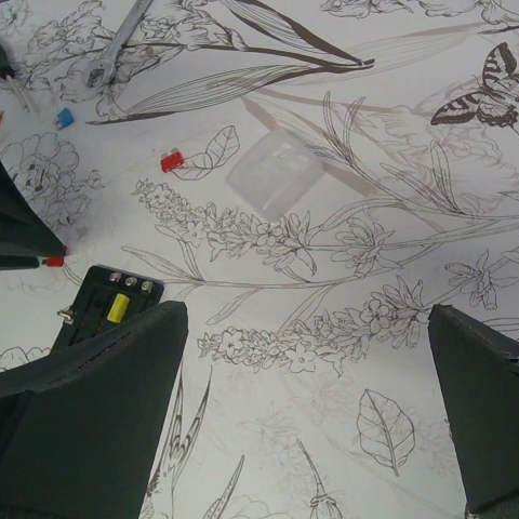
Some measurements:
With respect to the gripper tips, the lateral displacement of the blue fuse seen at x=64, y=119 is 9.4 inches to the left.
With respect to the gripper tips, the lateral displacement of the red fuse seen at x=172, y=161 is 4.6 inches to the left.
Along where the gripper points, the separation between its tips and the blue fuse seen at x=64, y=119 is 11.4 inches.
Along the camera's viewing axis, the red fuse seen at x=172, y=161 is 14.3 inches out.
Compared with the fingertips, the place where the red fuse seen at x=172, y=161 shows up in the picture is higher.
